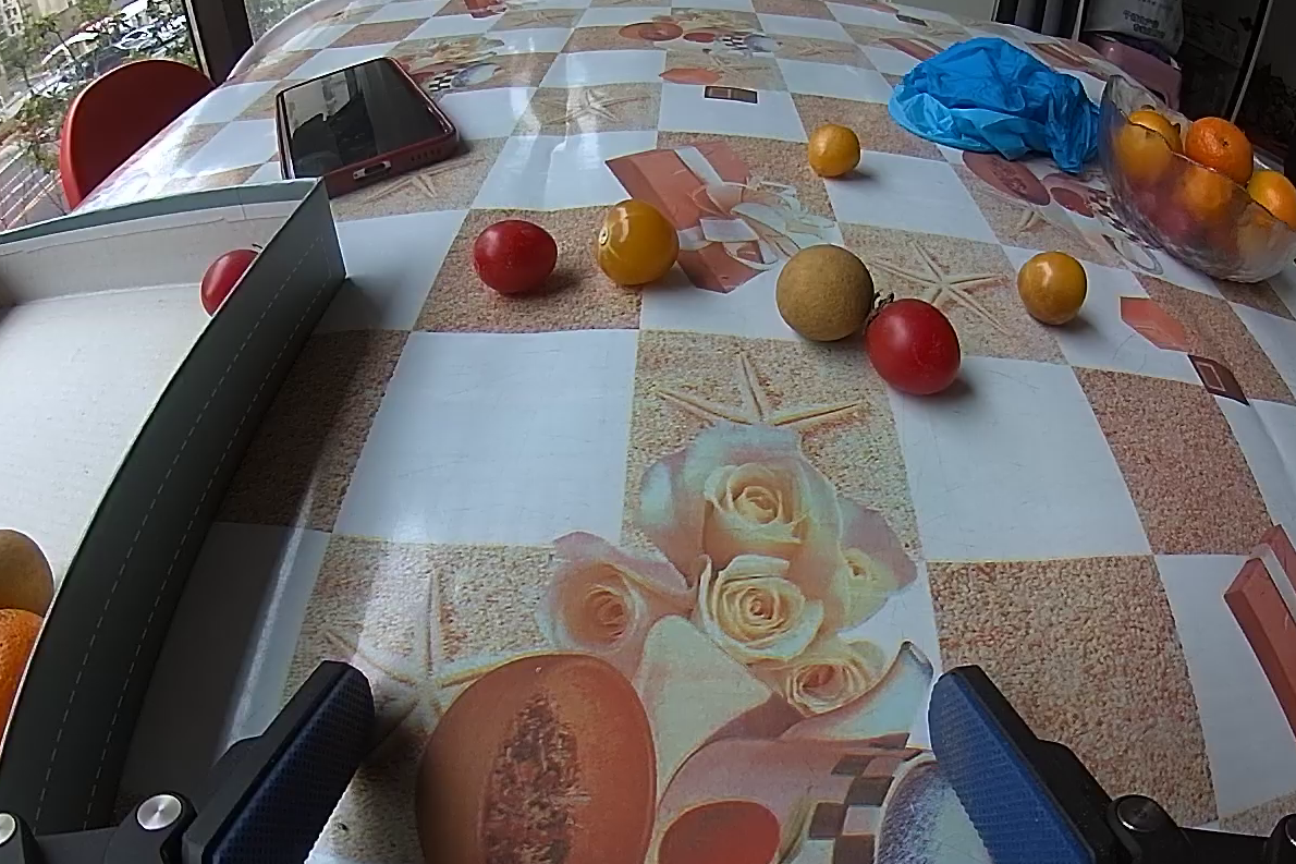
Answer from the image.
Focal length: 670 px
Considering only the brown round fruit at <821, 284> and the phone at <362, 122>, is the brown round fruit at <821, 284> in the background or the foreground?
The foreground.
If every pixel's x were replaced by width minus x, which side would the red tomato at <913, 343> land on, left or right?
Left.
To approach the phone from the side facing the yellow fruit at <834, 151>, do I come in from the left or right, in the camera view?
Right.
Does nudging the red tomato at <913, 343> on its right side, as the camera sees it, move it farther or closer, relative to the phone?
Closer.
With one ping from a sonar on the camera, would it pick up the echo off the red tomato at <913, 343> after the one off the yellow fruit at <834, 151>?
No.
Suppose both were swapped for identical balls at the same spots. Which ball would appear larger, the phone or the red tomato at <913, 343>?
The red tomato.
